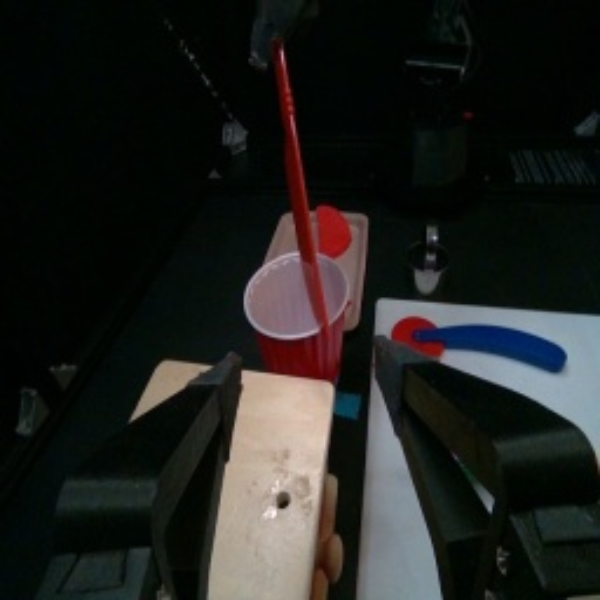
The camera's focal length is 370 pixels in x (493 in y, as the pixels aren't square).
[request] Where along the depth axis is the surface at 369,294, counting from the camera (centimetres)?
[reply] 52.1 centimetres.
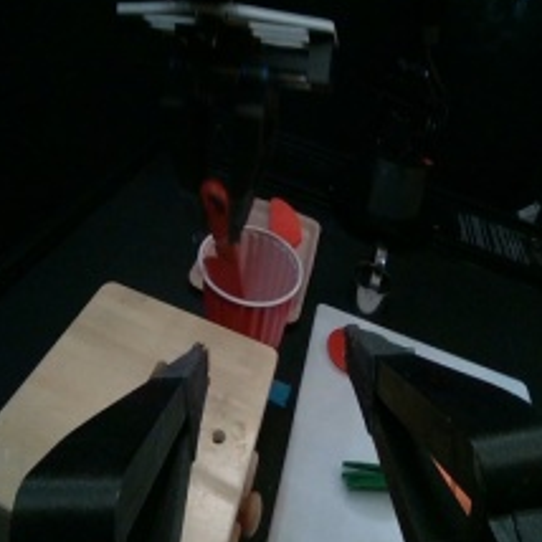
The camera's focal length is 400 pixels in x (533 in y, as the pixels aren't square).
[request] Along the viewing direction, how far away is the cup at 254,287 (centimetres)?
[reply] 44.1 centimetres.
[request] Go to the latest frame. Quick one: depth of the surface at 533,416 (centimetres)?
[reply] 7.9 centimetres.
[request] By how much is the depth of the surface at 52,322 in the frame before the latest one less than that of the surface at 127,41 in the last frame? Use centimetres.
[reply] 18.3 centimetres.
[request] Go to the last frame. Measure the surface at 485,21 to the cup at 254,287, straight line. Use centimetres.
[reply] 68.9 centimetres.
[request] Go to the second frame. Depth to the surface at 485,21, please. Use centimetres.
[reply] 80.1 centimetres.
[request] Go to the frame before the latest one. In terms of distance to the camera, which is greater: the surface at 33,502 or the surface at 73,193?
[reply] The surface at 73,193.
